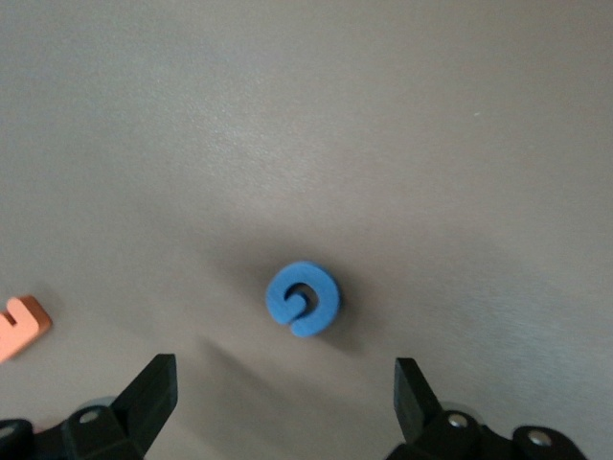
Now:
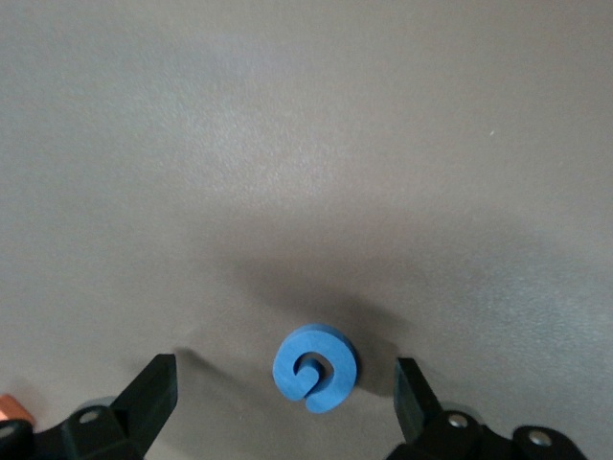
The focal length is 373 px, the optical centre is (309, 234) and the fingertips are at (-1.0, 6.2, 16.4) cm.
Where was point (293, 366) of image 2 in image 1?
[284, 294]
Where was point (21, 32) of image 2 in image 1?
out of view
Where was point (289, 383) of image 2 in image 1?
[279, 308]
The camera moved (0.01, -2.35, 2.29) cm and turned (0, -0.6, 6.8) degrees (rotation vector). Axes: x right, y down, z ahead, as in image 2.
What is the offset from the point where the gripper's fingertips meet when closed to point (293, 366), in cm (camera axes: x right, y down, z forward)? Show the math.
Same point in image 1: (284, 294)
Lens distortion: small
Without the rotation = (284, 294) rotated by (0, 0.6, -6.8) degrees = (295, 296)
Parallax in y = 296 − 366 = -70 px
Pixels from centre = 296 − 234 = 62 px
Depth = (focal length × move down − pixels from centre × move ahead) / parallax = (373 × (-2.35) − 62 × 2.29) / (-70) = (-876.55 − 141.98) / (-70) = -1018.53 / (-70) = 14.6 cm
Right of the camera = (x − centre x) × depth / focal length = (293 − 309) × 14.6 / 373 = -0.6 cm
Down from the camera = (y − centre y) × depth / focal length = (366 − 234) × 14.6 / 373 = 5.2 cm
From the fingertips = (right, down, depth) − fingertips = (-0.6, 5.2, 14.6) − (-1.0, 6.2, 16.4) = (0.4, -1.0, -1.8) cm
Is that point where the fingertips would close? maybe
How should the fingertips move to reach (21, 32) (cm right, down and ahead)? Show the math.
Same point in image 1: out of view, so can't triangulate
Estimated depth ≈ 14.7 cm
Right of the camera = (x − centre x) × depth / focal length = (21 − 309) × 14.7 / 373 = -11.4 cm
Down from the camera = (y − centre y) × depth / focal length = (32 − 234) × 14.7 / 373 = -8.0 cm
From the fingertips = (right, down, depth) − fingertips = (-11.4, -8.0, 14.7) − (-1.0, 6.2, 16.4) = (-10.4, -14.2, -1.7) cm
Is that point where the fingertips would close? no
